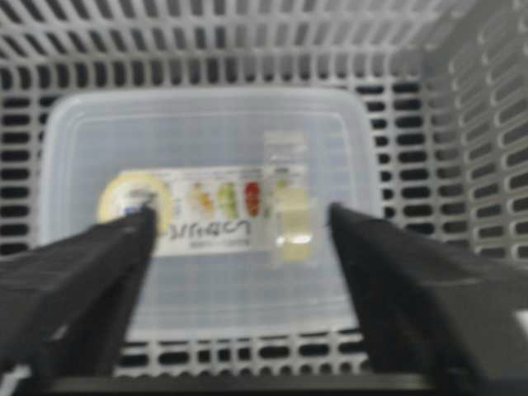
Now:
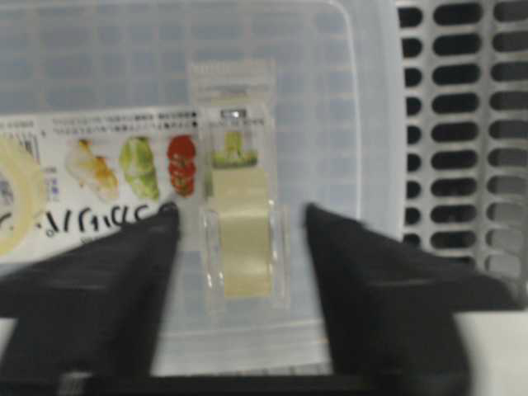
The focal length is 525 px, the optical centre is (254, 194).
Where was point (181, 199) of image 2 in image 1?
[251, 218]
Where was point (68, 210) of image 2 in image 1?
[185, 224]
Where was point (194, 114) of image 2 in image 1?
[259, 170]
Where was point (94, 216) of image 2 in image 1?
[199, 228]
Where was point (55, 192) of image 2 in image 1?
[178, 213]
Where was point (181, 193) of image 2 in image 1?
[251, 215]
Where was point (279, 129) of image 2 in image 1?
[308, 179]
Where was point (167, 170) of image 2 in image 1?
[243, 201]
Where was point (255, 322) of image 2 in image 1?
[297, 299]
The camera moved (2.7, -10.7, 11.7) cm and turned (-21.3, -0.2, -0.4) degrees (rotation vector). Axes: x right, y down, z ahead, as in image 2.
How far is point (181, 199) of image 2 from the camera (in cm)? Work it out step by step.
In image 1: (251, 218)
Lens distortion: small
Corrected for the turn = (251, 218) rotated by (21.3, 0.2, 0.4) degrees = (253, 16)
Parallax in y = 16 - 199 = -183 px
Pixels from centre = 16 - 194 = -178 px
Depth = (focal length · move down - pixels from centre · move ahead) / parallax = (525 · (-10.7) - (-178) · 11.7) / (-183) = (-5617.5 - (-2082.6)) / (-183) = -3534.9 / (-183) = 19.3 cm
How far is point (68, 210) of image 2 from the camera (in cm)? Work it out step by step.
In image 1: (185, 224)
Lens distortion: small
Corrected for the turn = (185, 224) rotated by (21.3, 0.2, 0.4) degrees = (184, 23)
Parallax in y = 23 - 210 = -187 px
Pixels from centre = 23 - 194 = -171 px
Depth = (focal length · move down - pixels from centre · move ahead) / parallax = (525 · (-10.7) - (-171) · 11.7) / (-187) = (-5617.5 - (-2000.7)) / (-187) = -3616.8 / (-187) = 19.3 cm
